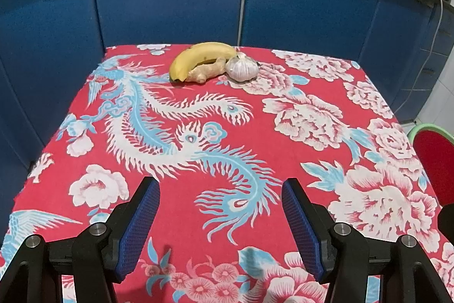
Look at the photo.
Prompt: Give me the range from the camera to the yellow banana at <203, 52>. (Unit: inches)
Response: 16.4

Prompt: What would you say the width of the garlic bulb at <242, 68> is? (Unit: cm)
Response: 5.1

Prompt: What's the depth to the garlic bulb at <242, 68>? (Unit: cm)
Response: 38.0

